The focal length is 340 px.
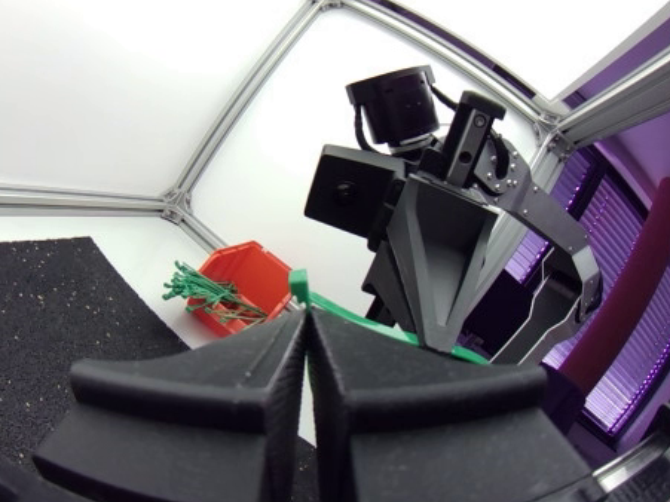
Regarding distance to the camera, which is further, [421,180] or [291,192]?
[291,192]

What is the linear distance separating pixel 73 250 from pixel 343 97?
0.68 meters

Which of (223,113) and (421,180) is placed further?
(223,113)

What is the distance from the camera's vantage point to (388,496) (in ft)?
0.11

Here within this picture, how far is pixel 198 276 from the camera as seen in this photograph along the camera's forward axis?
19.56 inches

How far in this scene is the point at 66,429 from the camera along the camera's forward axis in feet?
0.10

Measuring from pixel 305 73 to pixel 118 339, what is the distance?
73.8cm

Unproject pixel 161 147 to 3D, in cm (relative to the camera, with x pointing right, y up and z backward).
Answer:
(-39.9, 23.5, -67.7)

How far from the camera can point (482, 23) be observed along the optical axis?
0.54m

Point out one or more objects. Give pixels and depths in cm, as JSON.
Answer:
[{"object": "red box", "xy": [250, 278], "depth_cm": 71.4}]

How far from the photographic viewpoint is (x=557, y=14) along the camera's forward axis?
0.38m

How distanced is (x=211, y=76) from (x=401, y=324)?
749 mm

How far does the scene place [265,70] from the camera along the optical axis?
761mm

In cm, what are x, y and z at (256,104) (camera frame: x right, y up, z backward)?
(-20.1, 38.0, -80.0)

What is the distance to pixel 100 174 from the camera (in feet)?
1.82

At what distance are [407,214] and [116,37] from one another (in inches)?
21.95

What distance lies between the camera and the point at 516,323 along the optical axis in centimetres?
168.4

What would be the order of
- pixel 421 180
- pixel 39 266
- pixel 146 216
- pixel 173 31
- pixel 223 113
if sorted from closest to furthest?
pixel 421 180, pixel 39 266, pixel 173 31, pixel 146 216, pixel 223 113
